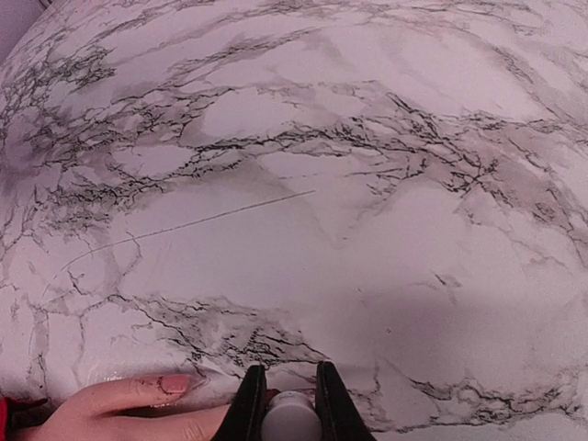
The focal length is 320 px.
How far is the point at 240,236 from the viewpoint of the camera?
0.17 metres

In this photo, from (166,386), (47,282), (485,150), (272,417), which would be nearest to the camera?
(272,417)

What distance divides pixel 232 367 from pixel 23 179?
285 millimetres

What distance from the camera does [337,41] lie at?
206 mm

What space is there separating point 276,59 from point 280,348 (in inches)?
7.53

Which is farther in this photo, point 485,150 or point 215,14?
point 215,14

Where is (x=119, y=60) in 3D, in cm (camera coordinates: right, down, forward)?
(-17.3, -16.3, 27.0)

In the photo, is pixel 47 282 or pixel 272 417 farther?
pixel 47 282

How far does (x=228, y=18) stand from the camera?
249mm

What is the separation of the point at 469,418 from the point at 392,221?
0.345 feet

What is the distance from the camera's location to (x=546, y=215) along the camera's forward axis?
132 millimetres

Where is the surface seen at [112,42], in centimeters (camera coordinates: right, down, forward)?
(-20.2, -20.4, 29.2)

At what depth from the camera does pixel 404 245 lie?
146 millimetres

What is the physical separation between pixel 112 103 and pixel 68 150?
0.06m

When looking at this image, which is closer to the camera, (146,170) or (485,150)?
(485,150)

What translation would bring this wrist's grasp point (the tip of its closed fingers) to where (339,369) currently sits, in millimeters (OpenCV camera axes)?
(23, 18, 39)

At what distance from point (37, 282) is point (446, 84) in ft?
1.08

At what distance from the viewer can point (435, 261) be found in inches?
5.52

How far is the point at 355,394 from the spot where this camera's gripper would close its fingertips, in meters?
0.05

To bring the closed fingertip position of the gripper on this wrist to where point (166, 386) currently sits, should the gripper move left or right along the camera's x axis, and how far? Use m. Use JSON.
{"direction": "left", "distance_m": 0.059}

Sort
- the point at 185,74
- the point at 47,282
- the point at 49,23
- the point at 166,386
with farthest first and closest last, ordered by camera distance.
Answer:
the point at 49,23 → the point at 185,74 → the point at 47,282 → the point at 166,386

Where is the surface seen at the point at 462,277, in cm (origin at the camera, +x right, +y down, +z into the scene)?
(8.4, 2.9, 13.4)

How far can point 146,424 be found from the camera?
4.59 inches

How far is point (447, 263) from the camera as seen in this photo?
138 millimetres

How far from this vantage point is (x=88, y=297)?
0.18 m

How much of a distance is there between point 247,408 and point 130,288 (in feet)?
0.44

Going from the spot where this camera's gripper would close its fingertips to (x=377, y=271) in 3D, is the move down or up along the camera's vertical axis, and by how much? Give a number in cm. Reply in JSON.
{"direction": "up", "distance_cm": 2.6}
